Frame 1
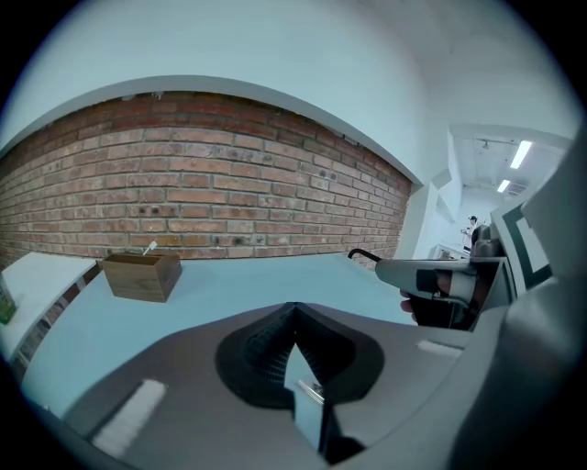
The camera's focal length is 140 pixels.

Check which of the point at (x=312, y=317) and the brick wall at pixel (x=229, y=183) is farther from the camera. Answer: brick wall at pixel (x=229, y=183)
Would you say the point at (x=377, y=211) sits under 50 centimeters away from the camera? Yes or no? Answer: no
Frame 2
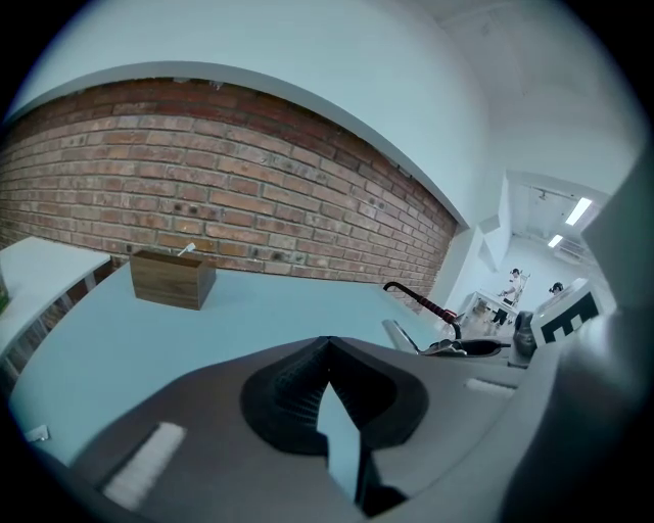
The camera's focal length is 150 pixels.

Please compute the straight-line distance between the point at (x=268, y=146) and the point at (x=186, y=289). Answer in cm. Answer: 51.7
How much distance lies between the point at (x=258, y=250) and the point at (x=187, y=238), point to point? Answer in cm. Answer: 27.0
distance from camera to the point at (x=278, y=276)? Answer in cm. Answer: 63.6
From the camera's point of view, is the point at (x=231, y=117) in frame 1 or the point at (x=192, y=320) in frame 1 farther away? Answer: point at (x=231, y=117) in frame 1
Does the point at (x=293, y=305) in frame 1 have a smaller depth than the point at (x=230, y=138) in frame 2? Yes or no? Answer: yes
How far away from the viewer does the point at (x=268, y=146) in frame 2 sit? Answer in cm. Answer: 45.3
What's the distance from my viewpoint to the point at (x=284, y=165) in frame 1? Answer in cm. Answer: 56.4
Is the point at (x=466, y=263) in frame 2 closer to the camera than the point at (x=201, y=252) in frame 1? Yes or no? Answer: no
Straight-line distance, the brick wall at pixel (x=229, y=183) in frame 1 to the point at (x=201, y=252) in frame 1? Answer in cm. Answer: 31.1
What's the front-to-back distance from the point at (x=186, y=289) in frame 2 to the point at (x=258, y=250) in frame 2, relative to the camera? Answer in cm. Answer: 29.1
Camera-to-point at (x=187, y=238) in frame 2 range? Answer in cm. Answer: 44.1
